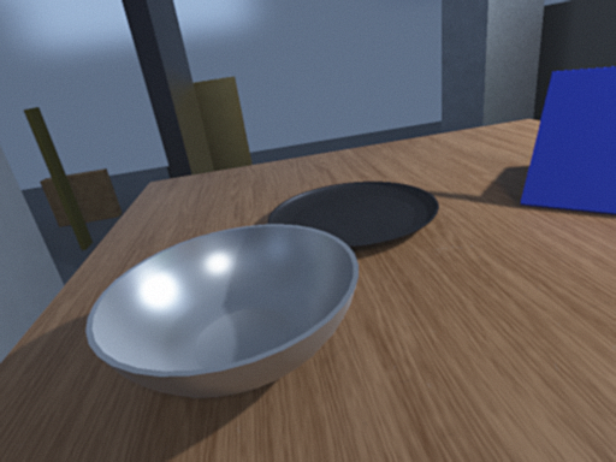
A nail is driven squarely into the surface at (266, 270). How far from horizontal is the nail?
42°
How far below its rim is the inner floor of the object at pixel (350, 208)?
9 millimeters
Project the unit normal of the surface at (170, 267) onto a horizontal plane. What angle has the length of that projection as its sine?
65°
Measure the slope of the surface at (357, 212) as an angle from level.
0°
